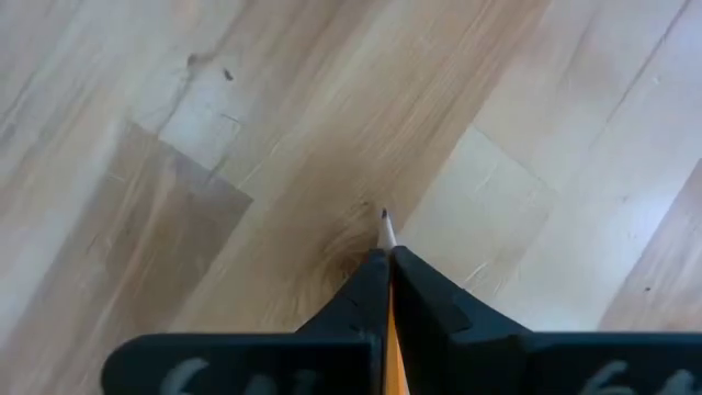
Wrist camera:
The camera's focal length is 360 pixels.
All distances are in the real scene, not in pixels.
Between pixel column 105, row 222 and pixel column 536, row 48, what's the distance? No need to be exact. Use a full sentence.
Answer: The vector from pixel column 105, row 222 to pixel column 536, row 48 has a length of 154 mm.
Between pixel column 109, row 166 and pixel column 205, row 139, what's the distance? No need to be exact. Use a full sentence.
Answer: The vector from pixel column 109, row 166 to pixel column 205, row 139 has a length of 27 mm.
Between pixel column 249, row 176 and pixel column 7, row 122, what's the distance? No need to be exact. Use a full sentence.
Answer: The vector from pixel column 249, row 176 to pixel column 7, row 122 has a length of 63 mm.
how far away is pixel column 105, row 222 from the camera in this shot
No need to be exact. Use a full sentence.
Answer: The z-distance from the camera to pixel column 105, row 222 is 99 mm.
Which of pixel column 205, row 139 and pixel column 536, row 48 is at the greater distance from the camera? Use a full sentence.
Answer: Measured from the camera, the farther of pixel column 205, row 139 and pixel column 536, row 48 is pixel column 536, row 48.
